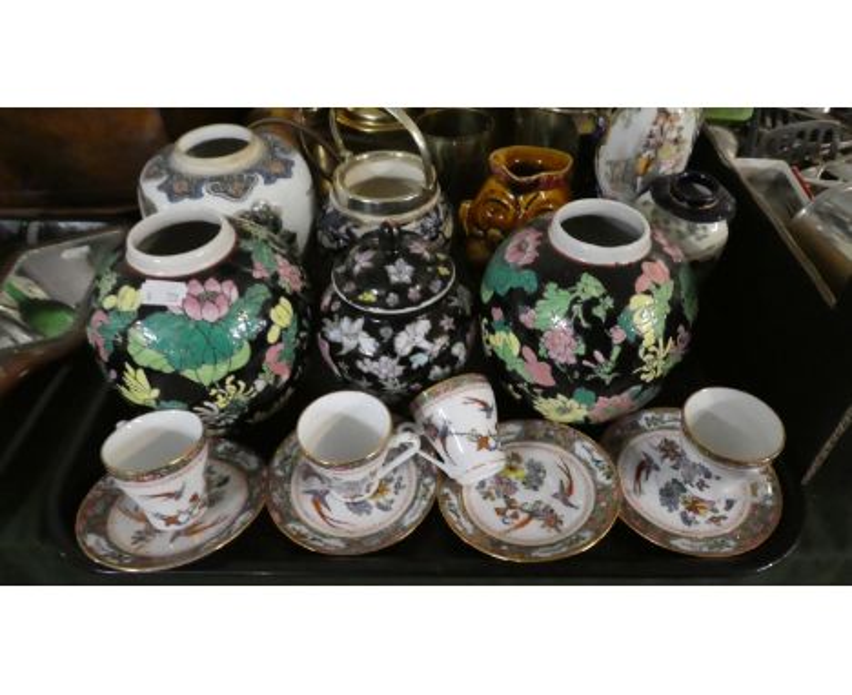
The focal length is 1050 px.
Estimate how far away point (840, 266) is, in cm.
68.3
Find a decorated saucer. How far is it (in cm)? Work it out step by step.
Position in the image: (188, 544)
Endpoints: (82, 548), (264, 484)
Span in the image = √((264 − 82)² + (548 − 484)²) = 193 px
Actual span ≈ 12.7 cm
Distance from the camera = focal length × actual span ÷ span in the image = 1050 × 12.7 ÷ 193 = 69.1 cm
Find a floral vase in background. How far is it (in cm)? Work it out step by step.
Position in the image: (233, 179)
Endpoints: (148, 162), (314, 195)
Span in the image = √((314 − 148)² + (195 − 162)²) = 169 px
Actual span ≈ 12.4 cm
Distance from the camera = focal length × actual span ÷ span in the image = 1050 × 12.4 ÷ 169 = 77.0 cm
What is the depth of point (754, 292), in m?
0.730
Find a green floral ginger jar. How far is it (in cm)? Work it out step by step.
Position in the image: (587, 312)
Endpoints: (541, 413), (632, 208)
Span in the image = √((632 − 541)² + (413 − 208)²) = 224 px
Actual span ≈ 14.5 cm
Distance from the camera = focal length × actual span ÷ span in the image = 1050 × 14.5 ÷ 224 = 68.0 cm
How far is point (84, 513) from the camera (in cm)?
69.1
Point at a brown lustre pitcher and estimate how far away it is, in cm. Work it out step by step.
Position in the image: (514, 195)
Endpoints: (466, 242), (561, 151)
Span in the image = √((561 − 466)² + (242 − 151)²) = 132 px
Actual span ≈ 10.0 cm
Distance from the camera = focal length × actual span ÷ span in the image = 1050 × 10.0 ÷ 132 = 79.5 cm
